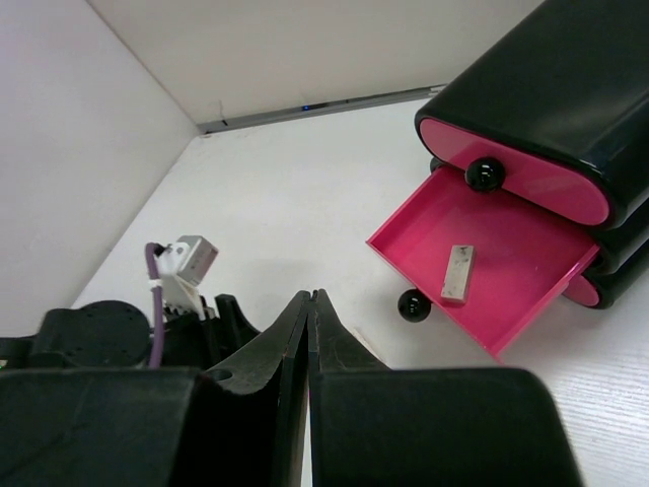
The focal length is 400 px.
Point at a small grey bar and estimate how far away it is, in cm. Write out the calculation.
Location: (458, 274)
Edges: (452, 300), (464, 245)
Span in the image = √((464 − 452)² + (300 − 245)²) = 56 px
Physical span ≈ 5.3 cm
Depth = focal length × physical span / span in the image = 400 × 5.3 / 56 = 37.9 cm
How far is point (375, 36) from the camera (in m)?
0.659
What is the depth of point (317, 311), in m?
0.119
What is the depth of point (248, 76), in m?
0.824
